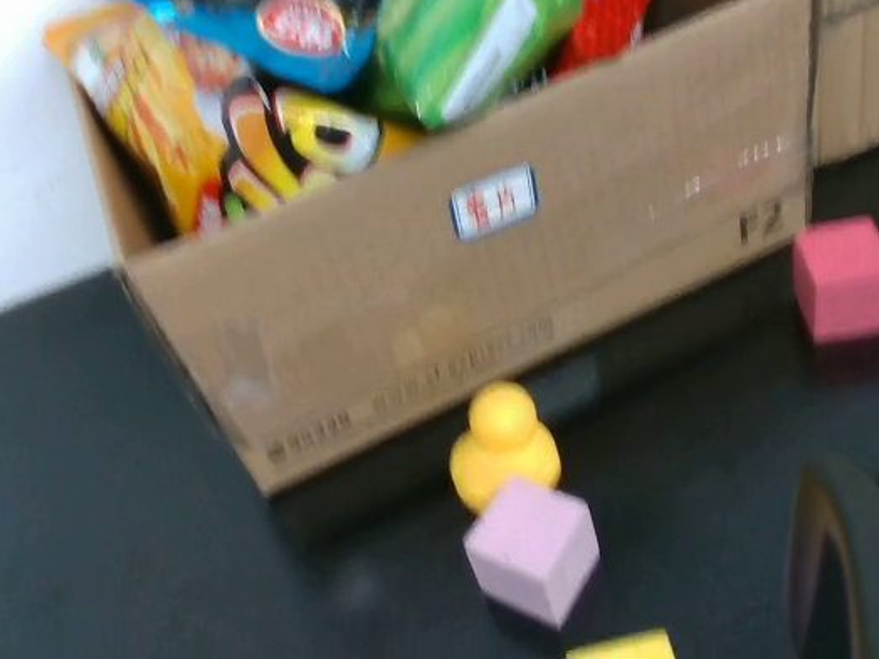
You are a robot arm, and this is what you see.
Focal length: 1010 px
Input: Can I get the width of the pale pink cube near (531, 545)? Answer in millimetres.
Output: 52 millimetres
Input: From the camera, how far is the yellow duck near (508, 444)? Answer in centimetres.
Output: 43.2 centimetres
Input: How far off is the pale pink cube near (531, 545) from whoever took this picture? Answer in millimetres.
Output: 390 millimetres
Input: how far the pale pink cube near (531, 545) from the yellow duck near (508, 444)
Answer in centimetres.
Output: 5.3 centimetres
